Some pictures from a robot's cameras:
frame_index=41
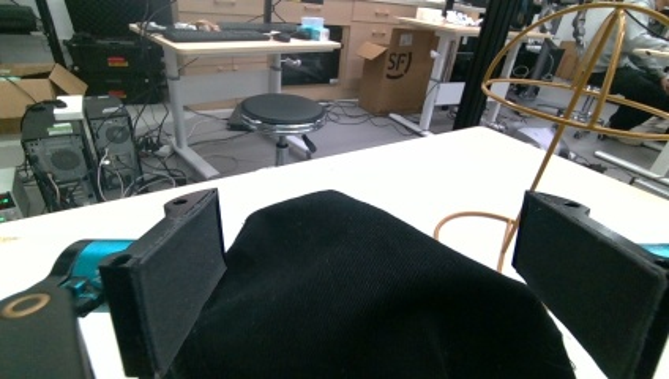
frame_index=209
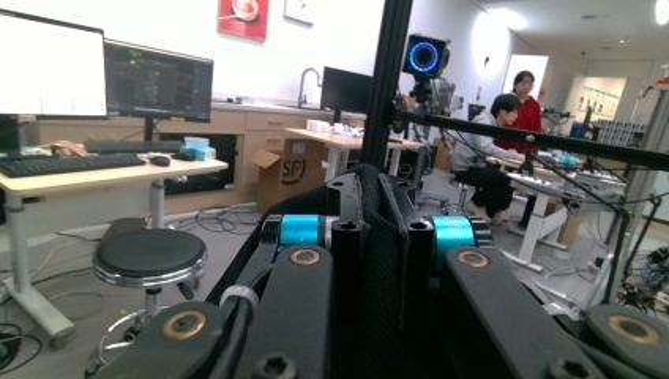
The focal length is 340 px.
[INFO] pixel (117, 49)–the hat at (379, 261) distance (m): 1.8
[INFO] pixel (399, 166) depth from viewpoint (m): 3.8
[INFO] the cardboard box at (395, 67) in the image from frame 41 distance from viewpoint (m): 2.6
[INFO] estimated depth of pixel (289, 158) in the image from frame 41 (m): 1.9
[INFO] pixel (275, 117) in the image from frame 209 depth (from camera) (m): 3.0
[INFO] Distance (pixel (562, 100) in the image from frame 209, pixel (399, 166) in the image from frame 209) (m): 3.0
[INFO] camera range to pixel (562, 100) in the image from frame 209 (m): 4.9
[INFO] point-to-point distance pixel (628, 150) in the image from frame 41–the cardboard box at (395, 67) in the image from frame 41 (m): 2.0
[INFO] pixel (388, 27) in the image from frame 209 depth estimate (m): 1.3
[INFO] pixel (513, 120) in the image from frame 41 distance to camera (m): 3.1
